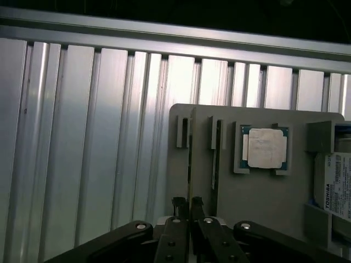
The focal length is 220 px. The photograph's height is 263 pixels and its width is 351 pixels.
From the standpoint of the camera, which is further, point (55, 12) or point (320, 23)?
point (320, 23)

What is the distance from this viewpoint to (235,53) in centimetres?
25.9

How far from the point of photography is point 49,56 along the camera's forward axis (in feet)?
0.836

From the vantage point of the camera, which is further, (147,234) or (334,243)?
(334,243)

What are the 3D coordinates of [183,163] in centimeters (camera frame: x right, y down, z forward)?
(1.0, 3.3, 24.5)

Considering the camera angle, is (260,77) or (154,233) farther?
(260,77)

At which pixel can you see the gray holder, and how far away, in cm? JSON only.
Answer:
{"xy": [263, 202], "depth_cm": 24.5}

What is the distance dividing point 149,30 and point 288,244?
251mm

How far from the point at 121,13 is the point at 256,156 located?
3.687 ft

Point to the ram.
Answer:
(190, 159)

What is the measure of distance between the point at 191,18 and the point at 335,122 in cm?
103.1

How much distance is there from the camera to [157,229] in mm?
103

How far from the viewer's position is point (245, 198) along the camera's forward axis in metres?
0.245

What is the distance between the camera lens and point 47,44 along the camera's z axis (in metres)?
0.256

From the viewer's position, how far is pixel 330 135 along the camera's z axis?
0.702 ft

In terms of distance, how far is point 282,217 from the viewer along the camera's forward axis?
24.5 centimetres

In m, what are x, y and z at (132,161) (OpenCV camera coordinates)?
(-0.049, 0.032, 0.252)

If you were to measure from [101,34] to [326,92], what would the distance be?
0.284 metres

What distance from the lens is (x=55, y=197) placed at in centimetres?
24.8
